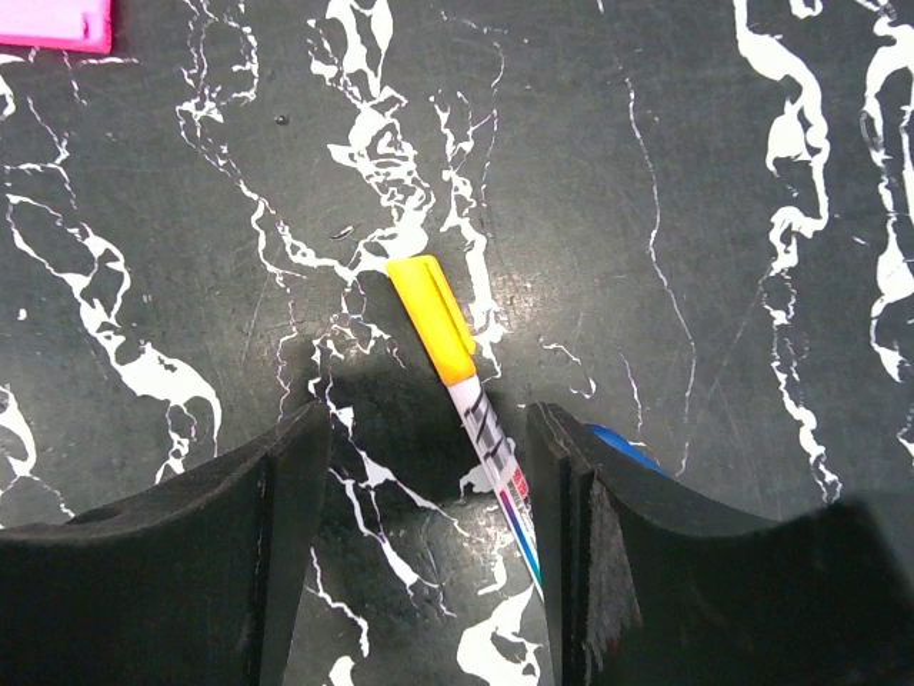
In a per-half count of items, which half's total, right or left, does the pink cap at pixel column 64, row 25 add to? Left
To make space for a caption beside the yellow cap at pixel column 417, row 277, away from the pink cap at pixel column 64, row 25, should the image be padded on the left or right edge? Right
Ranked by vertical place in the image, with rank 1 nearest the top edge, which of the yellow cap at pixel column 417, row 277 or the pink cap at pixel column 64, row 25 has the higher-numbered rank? The yellow cap
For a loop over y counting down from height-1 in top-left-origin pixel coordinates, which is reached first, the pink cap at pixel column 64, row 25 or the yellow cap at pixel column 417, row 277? The yellow cap
